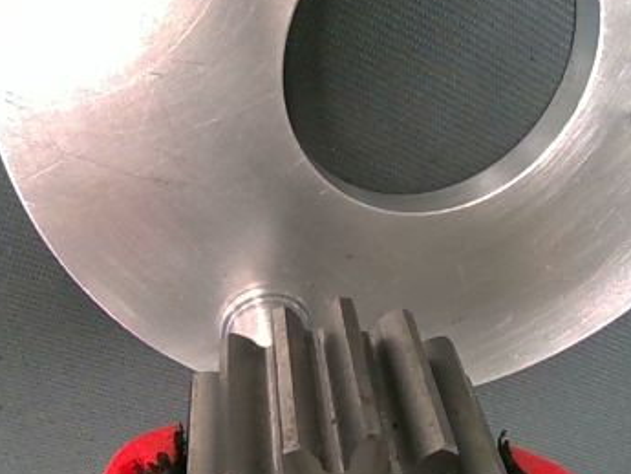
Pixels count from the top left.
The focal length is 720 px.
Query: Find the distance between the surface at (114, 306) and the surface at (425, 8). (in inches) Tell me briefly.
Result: Roughly 2.8 inches.
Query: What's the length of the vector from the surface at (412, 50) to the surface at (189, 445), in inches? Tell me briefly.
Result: Around 2.9 inches.
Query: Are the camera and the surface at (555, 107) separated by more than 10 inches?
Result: nope
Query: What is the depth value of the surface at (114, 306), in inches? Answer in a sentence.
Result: The depth is 4.9 inches.
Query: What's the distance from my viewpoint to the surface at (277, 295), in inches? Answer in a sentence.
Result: I'd estimate 5.1 inches.
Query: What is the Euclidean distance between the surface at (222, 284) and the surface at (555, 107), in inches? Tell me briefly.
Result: approx 2.6 inches
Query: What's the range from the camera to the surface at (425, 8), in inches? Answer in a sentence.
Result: It's roughly 4.6 inches from the lens.
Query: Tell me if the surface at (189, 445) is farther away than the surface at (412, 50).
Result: nope
